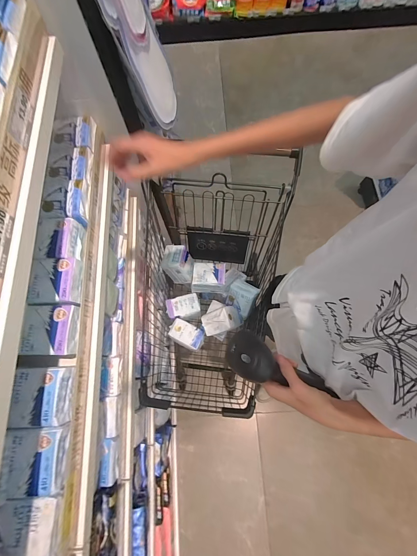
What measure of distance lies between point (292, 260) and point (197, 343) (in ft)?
3.455

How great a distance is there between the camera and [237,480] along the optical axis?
1.266m

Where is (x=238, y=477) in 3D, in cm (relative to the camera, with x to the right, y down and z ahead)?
(15.4, 101.5, 127.2)

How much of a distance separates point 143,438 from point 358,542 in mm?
1253

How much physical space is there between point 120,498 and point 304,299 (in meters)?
0.713

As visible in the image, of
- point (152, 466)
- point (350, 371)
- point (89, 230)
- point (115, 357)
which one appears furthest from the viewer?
point (152, 466)

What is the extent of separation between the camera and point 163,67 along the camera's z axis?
0.629 metres

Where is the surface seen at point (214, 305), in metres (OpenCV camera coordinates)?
(0.022, 0.107, 0.986)

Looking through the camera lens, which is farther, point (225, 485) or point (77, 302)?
point (225, 485)

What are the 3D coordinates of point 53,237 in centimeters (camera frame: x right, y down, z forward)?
(-33.4, -8.7, 54.0)

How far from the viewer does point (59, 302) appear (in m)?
0.502

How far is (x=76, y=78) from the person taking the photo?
0.573m

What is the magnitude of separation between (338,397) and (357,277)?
20.9cm

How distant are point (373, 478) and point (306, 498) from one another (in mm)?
386

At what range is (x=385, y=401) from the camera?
0.314m

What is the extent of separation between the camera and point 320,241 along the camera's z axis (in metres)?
1.634

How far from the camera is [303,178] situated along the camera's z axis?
1.813 metres

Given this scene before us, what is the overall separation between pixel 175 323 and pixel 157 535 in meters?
0.772

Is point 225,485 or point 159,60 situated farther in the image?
point 225,485

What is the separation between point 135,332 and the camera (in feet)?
3.000

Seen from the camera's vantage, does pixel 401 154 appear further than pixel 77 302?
No

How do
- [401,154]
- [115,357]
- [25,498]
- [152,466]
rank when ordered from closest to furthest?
[401,154] → [25,498] → [115,357] → [152,466]

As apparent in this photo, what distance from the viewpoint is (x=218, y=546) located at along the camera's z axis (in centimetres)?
118.1
